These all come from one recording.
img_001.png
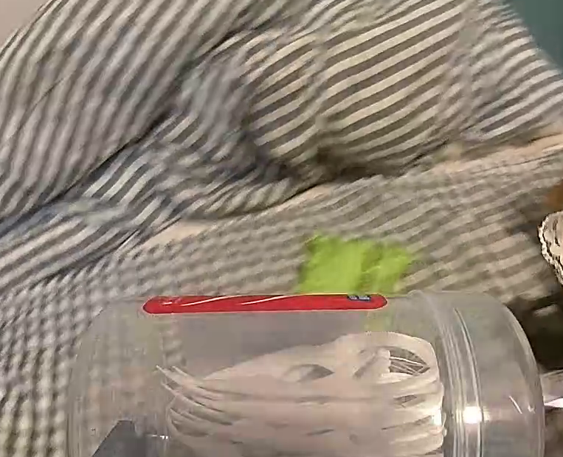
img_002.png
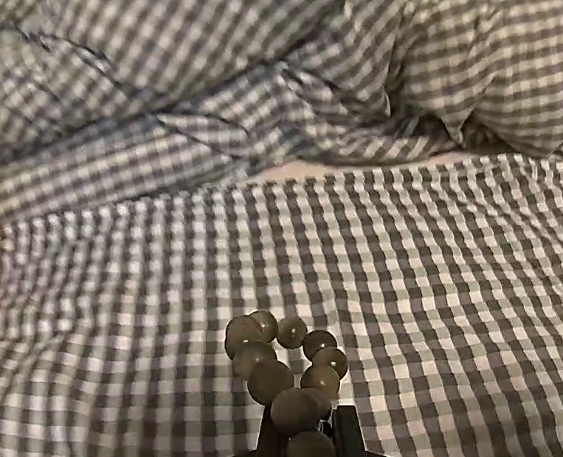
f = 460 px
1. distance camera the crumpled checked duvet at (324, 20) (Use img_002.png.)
15.4 inches
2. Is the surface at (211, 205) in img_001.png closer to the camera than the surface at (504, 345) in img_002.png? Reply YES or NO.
NO
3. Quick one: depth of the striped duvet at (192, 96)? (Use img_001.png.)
18.1 inches
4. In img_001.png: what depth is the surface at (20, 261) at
17.6 inches
